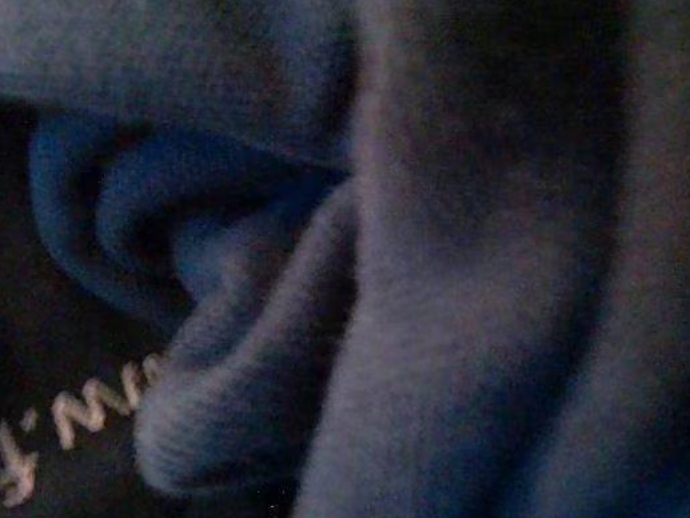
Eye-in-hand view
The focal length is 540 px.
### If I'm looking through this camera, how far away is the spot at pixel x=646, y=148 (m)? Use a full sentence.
The depth of the spot at pixel x=646, y=148 is 0.050 m.

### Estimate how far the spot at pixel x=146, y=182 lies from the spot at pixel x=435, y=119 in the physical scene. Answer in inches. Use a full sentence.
The distance from the spot at pixel x=435, y=119 to the spot at pixel x=146, y=182 is 1.3 in.

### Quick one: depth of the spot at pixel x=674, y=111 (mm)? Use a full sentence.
Seen from the camera, the spot at pixel x=674, y=111 lies at a depth of 49 mm.

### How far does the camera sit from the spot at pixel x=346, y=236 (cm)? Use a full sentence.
Seen from the camera, the spot at pixel x=346, y=236 lies at a depth of 5.4 cm.

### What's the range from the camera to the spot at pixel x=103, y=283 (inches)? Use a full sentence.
Looking through the camera, the spot at pixel x=103, y=283 is about 2.8 in away.

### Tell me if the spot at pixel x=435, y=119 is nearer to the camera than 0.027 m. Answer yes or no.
no

